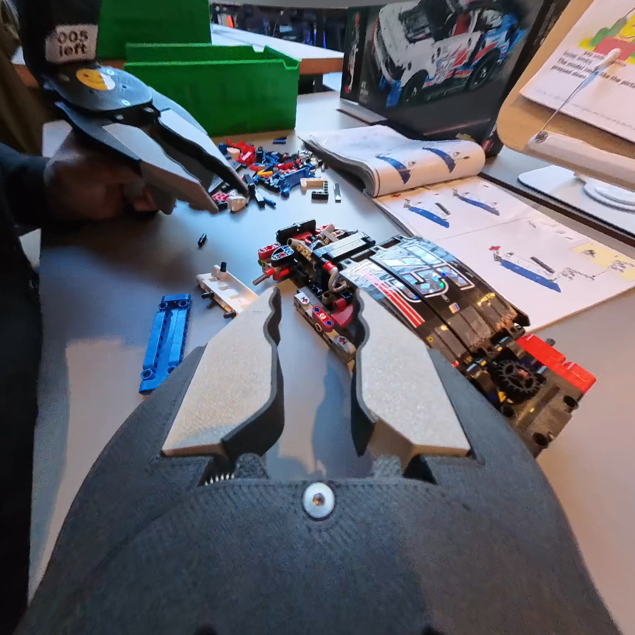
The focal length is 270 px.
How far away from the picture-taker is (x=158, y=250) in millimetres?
281

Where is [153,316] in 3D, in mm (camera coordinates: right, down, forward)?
(-138, -1, 225)

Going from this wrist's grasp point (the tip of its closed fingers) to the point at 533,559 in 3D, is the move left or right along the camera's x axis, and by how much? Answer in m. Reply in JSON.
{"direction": "right", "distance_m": 0.038}

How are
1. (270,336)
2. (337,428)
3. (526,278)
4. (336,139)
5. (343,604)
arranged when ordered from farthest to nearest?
(336,139), (526,278), (337,428), (270,336), (343,604)

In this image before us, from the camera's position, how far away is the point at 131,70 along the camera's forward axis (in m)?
0.39

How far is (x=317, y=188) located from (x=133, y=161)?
0.23m

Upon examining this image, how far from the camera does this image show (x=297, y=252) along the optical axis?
0.24 metres

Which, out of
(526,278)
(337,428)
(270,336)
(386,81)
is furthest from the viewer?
(386,81)

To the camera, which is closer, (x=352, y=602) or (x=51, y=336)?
(x=352, y=602)

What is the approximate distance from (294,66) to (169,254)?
17.07 inches

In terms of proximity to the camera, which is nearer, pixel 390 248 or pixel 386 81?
pixel 390 248

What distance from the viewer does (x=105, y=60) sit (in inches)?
20.80

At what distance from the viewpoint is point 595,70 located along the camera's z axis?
29.8cm

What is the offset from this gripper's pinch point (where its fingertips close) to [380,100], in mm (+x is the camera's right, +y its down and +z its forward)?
(146, -485, 459)

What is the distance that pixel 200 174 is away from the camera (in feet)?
0.88

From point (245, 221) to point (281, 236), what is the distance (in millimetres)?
97

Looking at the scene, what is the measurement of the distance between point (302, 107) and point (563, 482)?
804 millimetres

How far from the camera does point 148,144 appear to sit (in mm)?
221

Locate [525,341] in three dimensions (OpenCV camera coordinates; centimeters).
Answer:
(12.7, 1.5, 16.2)

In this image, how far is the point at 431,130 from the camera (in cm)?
52.6

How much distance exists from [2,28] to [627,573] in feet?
4.47

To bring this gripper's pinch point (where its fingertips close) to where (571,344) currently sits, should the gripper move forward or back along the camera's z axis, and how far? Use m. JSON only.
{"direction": "forward", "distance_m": 0.068}

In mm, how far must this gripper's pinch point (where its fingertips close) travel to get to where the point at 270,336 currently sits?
58

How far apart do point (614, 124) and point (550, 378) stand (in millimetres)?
343

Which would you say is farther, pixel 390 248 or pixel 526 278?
pixel 526 278

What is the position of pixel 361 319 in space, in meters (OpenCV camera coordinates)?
(0.018, 0.001, 0.108)

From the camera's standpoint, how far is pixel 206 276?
0.25m
